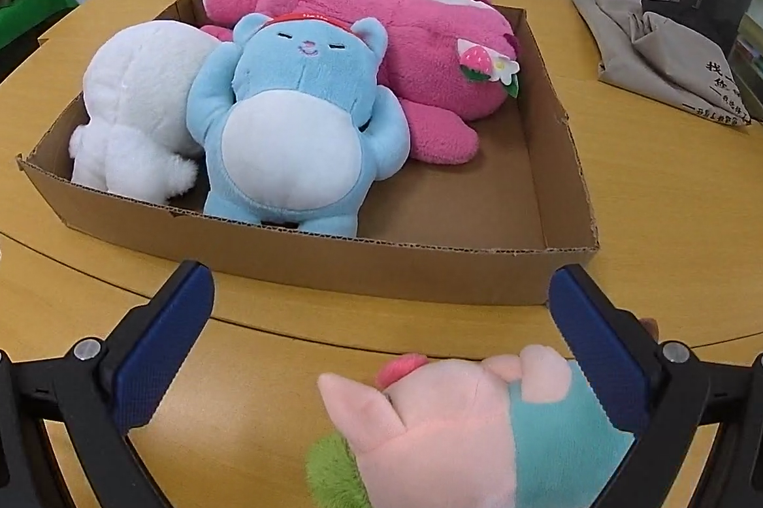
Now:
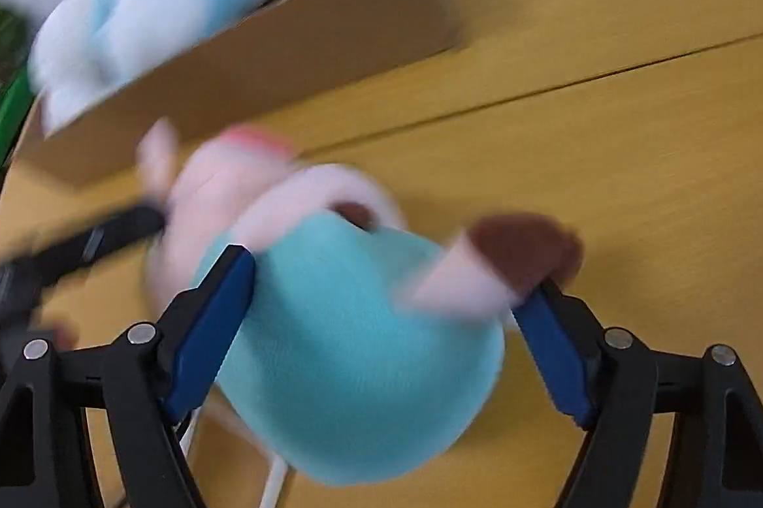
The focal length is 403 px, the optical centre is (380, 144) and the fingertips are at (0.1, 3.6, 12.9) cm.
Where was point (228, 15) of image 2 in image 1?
[367, 181]
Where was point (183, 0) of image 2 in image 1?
[345, 150]
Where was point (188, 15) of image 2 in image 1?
[346, 171]
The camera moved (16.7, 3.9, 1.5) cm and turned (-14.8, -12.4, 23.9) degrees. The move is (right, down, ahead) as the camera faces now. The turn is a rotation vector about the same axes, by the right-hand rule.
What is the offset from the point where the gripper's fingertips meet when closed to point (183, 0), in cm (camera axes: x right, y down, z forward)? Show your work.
Same point in image 1: (345, 150)
Lens distortion: too large to triangulate
Estimated depth ≈ 25.9 cm
Right of the camera ≈ -14.6 cm
Down from the camera ≈ -10.6 cm
From the fingertips = (right, down, depth) - fingertips = (-14.6, -10.6, 25.9) - (0.1, 3.6, 12.9) = (-14.7, -14.2, 13.0) cm
Would closing now pinch that exact spot? no
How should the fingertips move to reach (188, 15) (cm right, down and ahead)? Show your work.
Same point in image 1: (346, 171)
Lens distortion: too large to triangulate
Estimated depth ≈ 26.0 cm
Right of the camera ≈ -14.0 cm
Down from the camera ≈ -9.4 cm
From the fingertips = (right, down, depth) - fingertips = (-14.0, -9.4, 26.0) - (0.1, 3.6, 12.9) = (-14.1, -13.0, 13.1) cm
Would closing now pinch that exact spot? no
